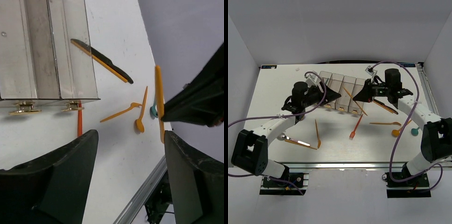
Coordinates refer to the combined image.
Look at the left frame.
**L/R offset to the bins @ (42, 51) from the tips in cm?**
I'd say 14.7cm to the left.

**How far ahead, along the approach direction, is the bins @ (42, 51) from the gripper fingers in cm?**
17.8cm or so.

